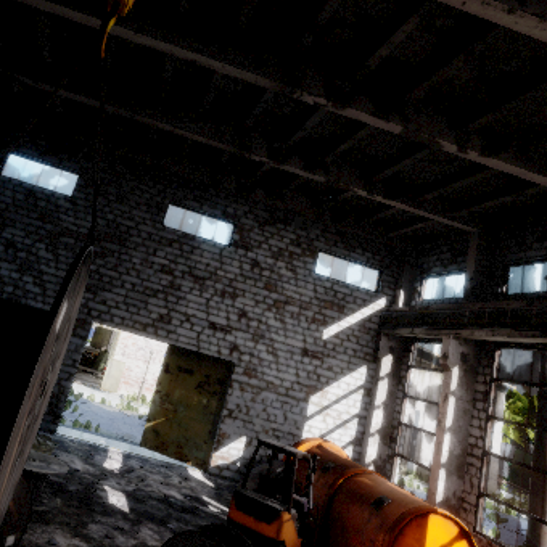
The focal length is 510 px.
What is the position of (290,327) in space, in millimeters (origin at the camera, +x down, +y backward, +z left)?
(1954, -20768, -525)

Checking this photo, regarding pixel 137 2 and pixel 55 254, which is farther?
pixel 55 254

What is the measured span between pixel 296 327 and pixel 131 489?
28.0ft

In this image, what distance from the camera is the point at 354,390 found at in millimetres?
21336

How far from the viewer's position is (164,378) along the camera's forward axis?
20661 millimetres

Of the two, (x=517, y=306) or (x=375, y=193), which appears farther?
(x=375, y=193)

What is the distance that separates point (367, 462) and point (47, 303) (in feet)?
42.8

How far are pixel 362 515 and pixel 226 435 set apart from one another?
751 centimetres

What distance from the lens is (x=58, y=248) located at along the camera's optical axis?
18303mm

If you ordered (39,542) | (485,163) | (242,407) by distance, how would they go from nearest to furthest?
(39,542) → (485,163) → (242,407)

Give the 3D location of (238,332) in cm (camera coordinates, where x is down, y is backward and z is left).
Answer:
(211, -2013, 143)

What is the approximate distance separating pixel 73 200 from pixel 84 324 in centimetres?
461

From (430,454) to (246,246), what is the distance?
2806cm

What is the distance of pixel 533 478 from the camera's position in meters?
16.1

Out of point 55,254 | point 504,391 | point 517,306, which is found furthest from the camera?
point 504,391

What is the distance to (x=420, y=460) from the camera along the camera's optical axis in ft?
136

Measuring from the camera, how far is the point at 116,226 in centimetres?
1901

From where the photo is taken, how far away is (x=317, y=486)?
1556 cm

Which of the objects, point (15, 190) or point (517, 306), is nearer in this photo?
point (517, 306)

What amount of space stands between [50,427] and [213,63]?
1357 cm

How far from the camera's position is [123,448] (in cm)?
2110

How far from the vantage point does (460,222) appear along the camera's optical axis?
59.0 ft

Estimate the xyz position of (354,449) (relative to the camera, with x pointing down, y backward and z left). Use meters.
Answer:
(6.39, -21.12, -2.85)
